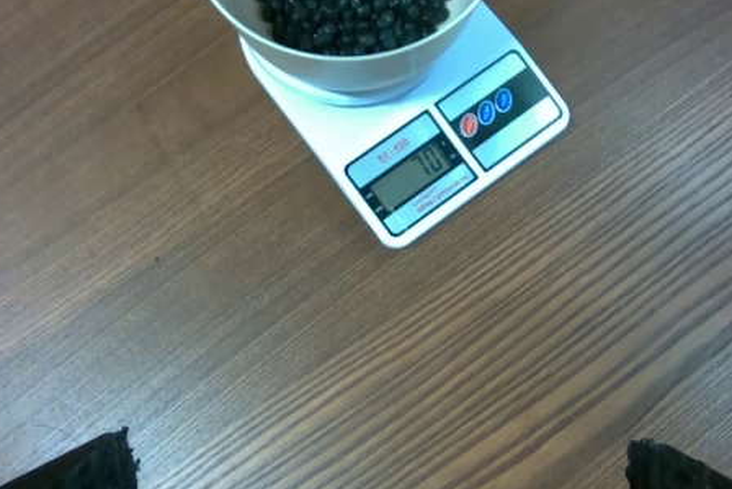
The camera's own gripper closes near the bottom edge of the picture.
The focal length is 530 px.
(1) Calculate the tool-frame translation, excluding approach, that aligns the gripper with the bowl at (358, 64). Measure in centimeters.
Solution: Move the gripper 1.7 centimeters to the left and 5.2 centimeters up.
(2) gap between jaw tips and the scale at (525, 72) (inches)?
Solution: 12.3 inches away.
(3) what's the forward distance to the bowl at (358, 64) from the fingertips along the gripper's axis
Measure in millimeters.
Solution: Around 207 millimeters forward.
